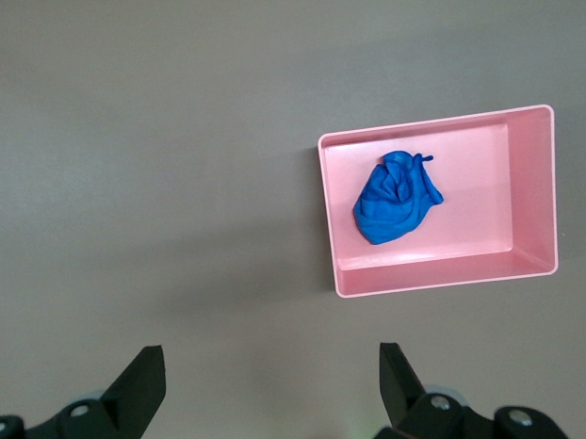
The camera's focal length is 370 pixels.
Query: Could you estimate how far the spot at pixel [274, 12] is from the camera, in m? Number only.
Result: 0.571
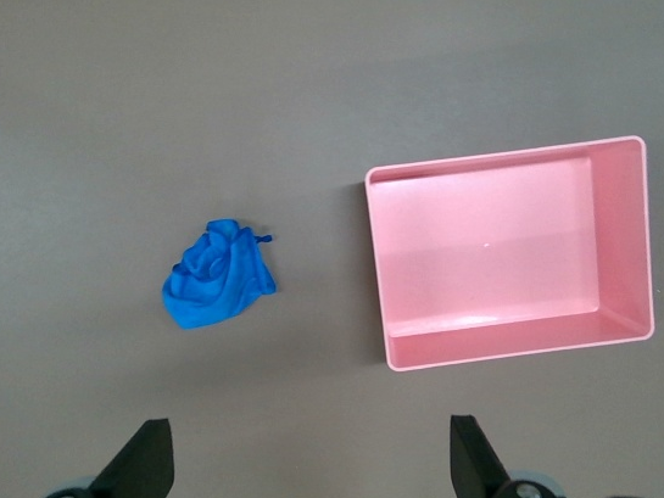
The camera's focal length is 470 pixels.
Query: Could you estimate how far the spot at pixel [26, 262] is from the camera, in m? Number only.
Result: 0.645
